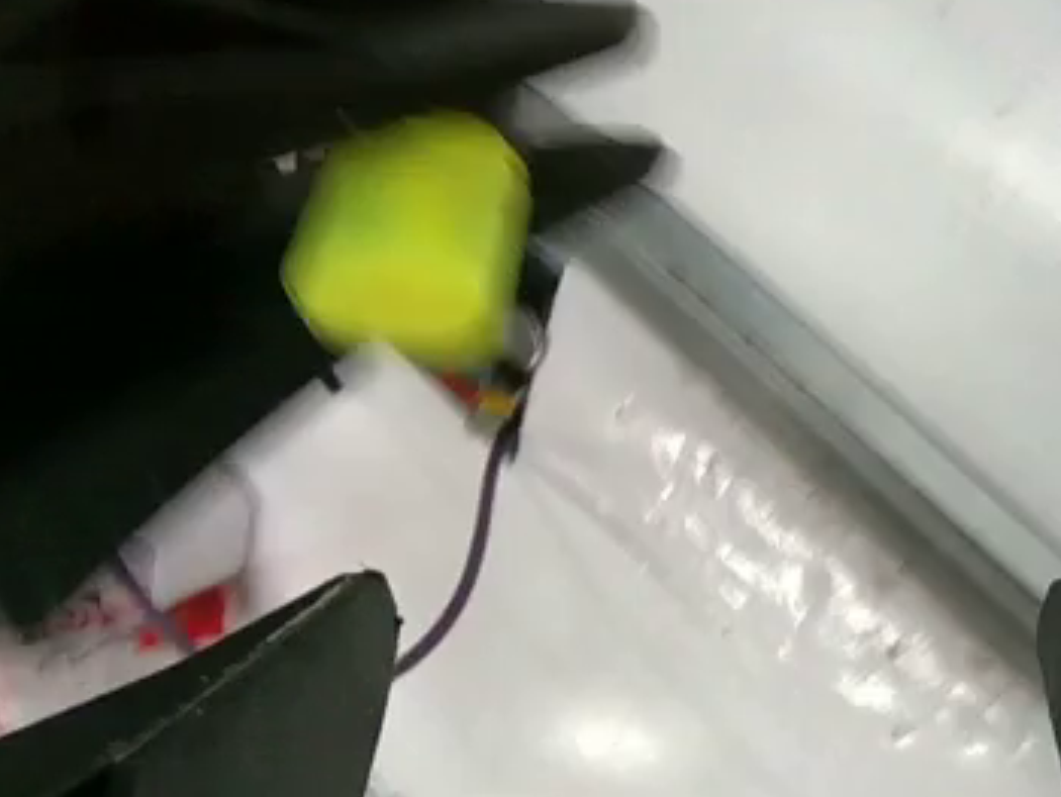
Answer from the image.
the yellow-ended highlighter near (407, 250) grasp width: 2.9 cm
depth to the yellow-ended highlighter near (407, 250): 15.5 cm
